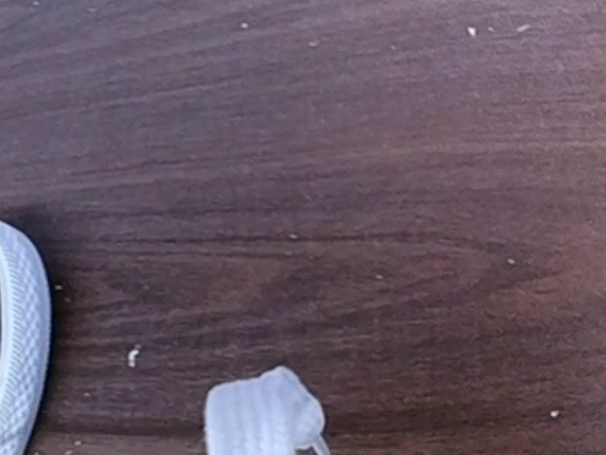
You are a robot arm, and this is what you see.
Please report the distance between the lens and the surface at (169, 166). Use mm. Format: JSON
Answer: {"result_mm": 249}
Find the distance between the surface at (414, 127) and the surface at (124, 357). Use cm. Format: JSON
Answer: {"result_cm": 14.4}
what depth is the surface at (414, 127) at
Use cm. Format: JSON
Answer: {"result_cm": 23.4}
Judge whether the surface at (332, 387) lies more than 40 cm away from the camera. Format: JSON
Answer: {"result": false}
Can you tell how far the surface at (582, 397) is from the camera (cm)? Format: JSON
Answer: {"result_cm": 17.9}
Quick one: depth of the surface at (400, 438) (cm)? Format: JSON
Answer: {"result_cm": 18.7}
